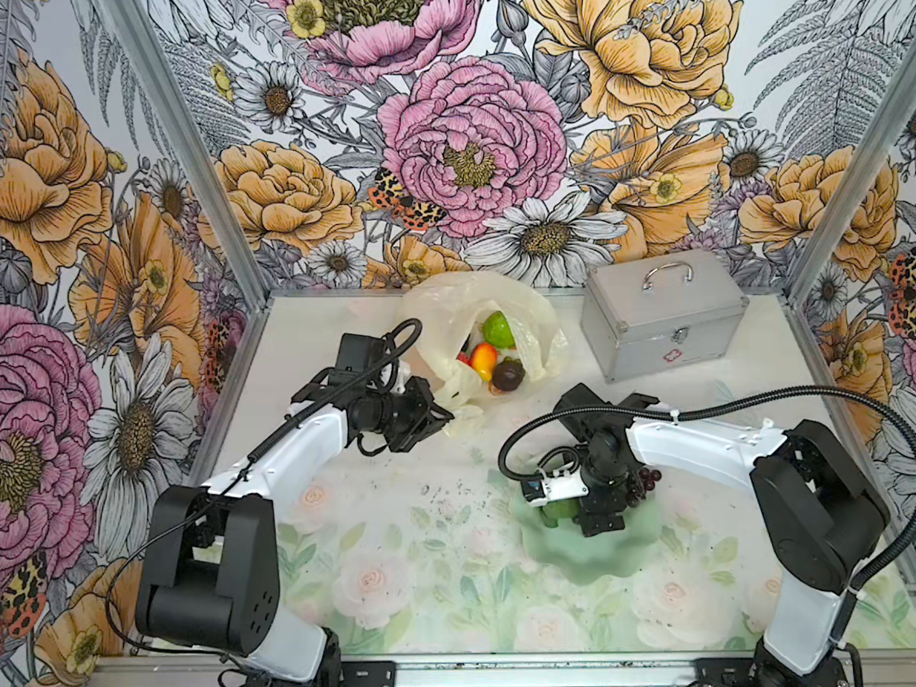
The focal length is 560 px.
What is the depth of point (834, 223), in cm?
112.6
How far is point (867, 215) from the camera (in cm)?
105.6
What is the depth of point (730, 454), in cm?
55.0
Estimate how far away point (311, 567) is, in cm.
86.8
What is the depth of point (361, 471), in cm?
96.8
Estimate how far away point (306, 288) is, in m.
1.29
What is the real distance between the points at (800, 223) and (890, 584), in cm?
68.7
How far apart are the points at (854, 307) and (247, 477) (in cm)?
110.3
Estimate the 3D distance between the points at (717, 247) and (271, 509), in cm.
104.8
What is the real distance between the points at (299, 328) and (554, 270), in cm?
56.2
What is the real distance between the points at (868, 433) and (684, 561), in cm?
46.8
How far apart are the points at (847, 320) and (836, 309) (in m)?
0.05
